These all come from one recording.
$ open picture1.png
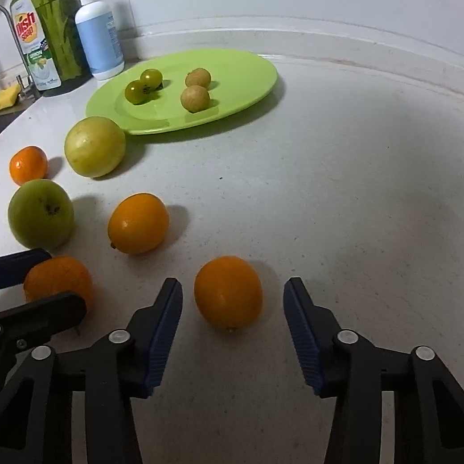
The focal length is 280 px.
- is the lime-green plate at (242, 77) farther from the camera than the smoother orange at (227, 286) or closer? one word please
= farther
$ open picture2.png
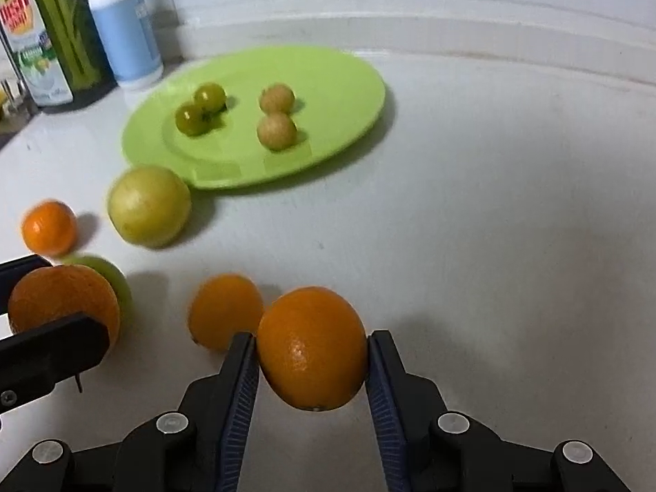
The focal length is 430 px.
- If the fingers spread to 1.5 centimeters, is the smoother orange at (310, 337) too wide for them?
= Yes
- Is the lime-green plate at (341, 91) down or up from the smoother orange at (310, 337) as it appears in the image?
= up
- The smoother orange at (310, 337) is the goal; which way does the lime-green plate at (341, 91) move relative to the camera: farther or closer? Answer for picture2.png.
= closer
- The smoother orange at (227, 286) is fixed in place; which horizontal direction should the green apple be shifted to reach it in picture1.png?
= right
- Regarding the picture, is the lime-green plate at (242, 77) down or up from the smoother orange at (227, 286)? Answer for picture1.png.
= up
